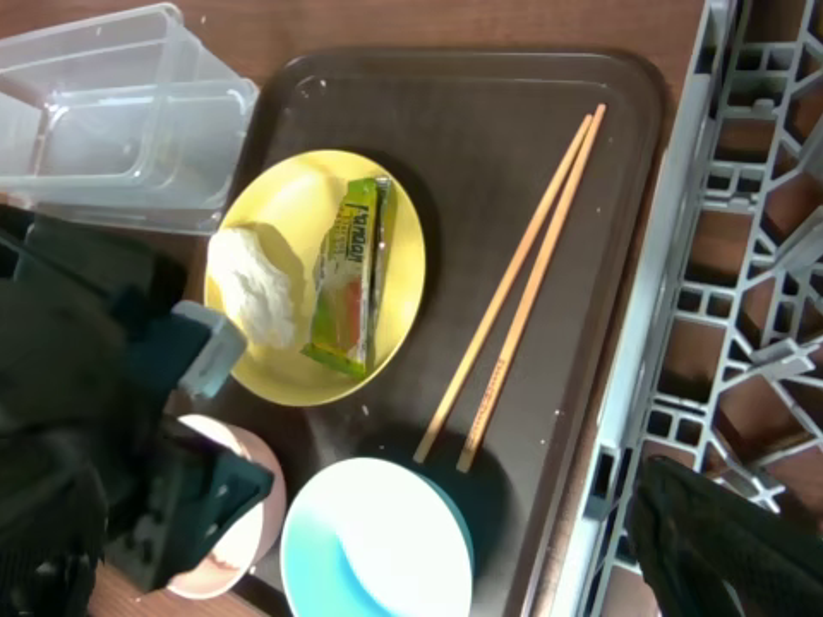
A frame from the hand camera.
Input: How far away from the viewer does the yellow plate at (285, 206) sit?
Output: 43.7 centimetres, roughly.
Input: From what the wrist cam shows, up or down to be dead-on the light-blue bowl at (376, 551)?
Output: Move the hand down.
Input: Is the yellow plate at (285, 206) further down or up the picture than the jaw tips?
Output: The yellow plate at (285, 206) is further up in the picture.
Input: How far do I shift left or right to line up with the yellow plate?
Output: For the yellow plate: 6.0 centimetres to the left.
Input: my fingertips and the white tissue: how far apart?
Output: About 32.8 centimetres.
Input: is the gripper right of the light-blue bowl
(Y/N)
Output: N
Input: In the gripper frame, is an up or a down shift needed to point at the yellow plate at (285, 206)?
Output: It's down in the gripper's frame.
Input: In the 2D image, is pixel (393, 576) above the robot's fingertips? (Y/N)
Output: N.
